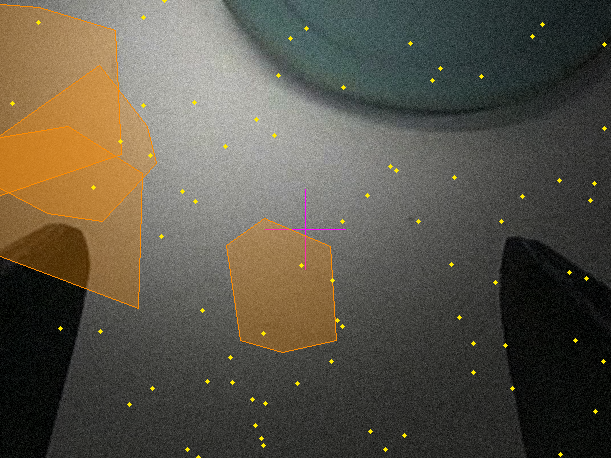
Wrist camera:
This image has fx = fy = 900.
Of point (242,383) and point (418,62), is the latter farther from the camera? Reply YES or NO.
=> YES
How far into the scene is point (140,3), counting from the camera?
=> 0.449m
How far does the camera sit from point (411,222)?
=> 0.385m
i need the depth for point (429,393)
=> 0.348m
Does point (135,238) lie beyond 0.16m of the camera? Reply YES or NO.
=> YES
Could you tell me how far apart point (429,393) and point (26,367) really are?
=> 0.242m
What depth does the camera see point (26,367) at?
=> 0.126m
